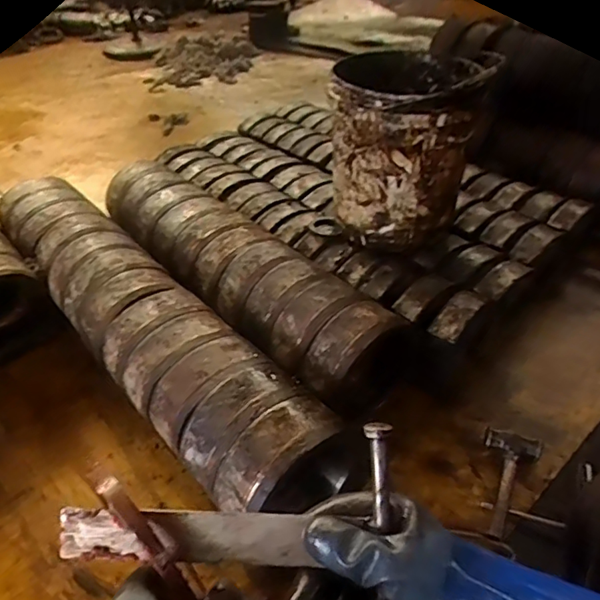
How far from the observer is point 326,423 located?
0.759 m

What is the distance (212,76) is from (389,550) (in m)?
2.483

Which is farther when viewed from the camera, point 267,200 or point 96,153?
point 96,153

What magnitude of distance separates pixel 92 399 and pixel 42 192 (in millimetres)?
542

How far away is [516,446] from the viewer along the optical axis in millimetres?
924

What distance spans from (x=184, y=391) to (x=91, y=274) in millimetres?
370

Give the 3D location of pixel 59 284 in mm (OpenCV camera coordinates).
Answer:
(-507, -32, 1094)

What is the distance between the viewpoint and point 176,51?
2581 millimetres

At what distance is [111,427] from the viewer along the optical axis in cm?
104.0

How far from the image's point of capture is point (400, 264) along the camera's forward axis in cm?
112.8

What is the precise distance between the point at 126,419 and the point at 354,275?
551mm

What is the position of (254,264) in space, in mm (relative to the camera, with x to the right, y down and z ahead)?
(-91, -72, 1047)

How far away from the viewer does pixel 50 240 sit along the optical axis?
112.7 centimetres

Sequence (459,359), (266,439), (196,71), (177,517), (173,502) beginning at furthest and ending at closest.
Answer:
(196,71), (459,359), (173,502), (266,439), (177,517)

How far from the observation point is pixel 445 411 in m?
1.015

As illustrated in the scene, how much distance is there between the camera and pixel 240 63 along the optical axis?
2.483 meters

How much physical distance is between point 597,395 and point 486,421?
23.3 centimetres

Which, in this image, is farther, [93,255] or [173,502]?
[93,255]

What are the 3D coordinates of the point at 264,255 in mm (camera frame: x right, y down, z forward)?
(-72, -90, 1048)

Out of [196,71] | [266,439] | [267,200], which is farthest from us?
[196,71]

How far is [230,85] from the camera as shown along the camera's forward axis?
7.678 feet

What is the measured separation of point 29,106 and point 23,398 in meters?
1.786

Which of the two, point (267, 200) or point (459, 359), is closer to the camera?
point (459, 359)
